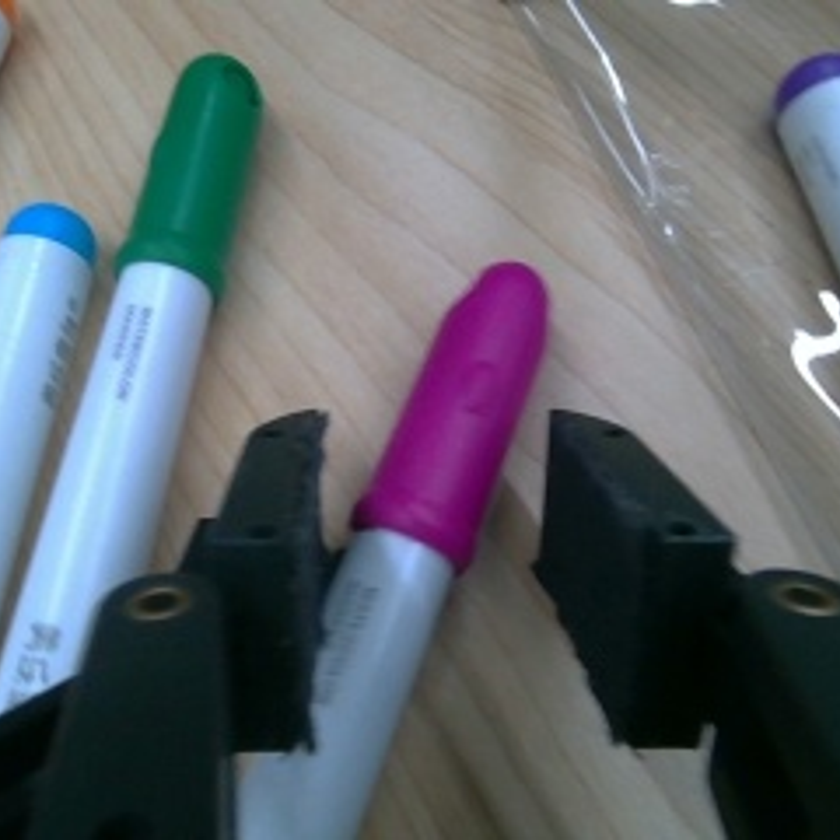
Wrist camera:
If a vertical line is drawn on the image halfway between the green-capped marker at (208, 134) and the magenta-capped marker at (425, 498), is the magenta-capped marker at (425, 498) to its left or right?
A) left B) right
Answer: B
To get the green-capped marker at (208, 134) sliding toward the magenta-capped marker at (425, 498), which side of it do I hit, right or left, camera view?
A) right B) left
Answer: B
